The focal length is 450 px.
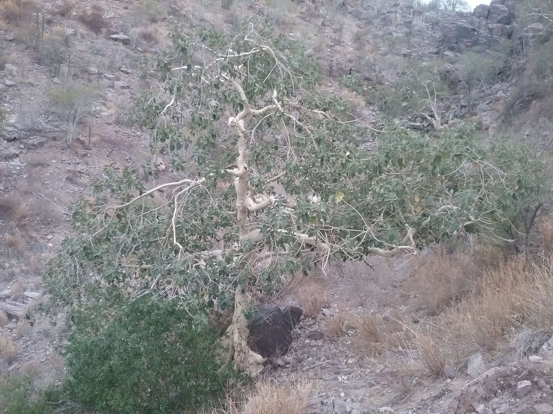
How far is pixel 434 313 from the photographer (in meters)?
6.16

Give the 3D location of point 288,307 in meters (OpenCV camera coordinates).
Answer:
(0.18, 1.45, 6.54)

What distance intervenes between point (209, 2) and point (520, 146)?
21038mm

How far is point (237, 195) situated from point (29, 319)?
2.83m

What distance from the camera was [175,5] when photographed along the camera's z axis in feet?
75.6

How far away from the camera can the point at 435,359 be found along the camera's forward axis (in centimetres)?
399

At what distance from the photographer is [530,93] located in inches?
635

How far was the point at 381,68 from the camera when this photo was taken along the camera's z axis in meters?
23.4

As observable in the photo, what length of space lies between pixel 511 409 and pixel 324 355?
10.5 ft

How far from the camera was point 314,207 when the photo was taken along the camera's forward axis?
4086mm

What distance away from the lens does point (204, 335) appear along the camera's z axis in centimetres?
515

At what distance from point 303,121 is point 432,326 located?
9.59 feet

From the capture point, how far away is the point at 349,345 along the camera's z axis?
593 cm

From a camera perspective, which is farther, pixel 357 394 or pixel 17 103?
pixel 17 103

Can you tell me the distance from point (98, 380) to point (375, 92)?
4.62 meters

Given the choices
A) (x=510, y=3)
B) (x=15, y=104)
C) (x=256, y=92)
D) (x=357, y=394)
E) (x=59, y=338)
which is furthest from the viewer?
(x=510, y=3)

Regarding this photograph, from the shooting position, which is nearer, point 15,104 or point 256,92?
point 256,92

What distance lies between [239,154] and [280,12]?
22.8 meters

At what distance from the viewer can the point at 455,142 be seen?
4.74 m

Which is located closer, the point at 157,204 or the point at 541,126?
the point at 157,204

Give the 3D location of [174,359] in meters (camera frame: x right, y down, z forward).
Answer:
(-1.09, 1.63, 4.86)

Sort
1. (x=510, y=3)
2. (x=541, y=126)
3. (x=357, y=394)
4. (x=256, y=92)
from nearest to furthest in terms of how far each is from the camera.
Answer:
1. (x=357, y=394)
2. (x=256, y=92)
3. (x=541, y=126)
4. (x=510, y=3)

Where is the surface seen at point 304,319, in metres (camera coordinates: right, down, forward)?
(0.43, 1.75, 7.09)
